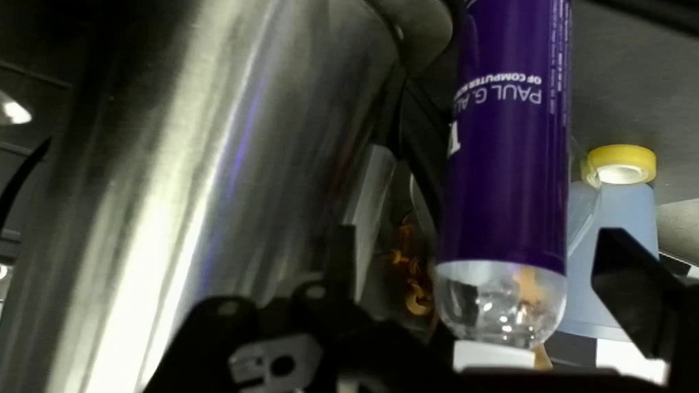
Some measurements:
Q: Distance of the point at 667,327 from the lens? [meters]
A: 0.12
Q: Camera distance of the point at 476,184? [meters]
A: 0.16
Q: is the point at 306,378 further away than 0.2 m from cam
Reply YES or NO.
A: NO
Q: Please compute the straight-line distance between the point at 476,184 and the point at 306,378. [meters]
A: 0.08
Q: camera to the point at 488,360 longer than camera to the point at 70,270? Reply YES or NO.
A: NO
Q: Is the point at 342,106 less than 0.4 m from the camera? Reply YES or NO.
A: YES
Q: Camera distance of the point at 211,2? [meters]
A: 0.21
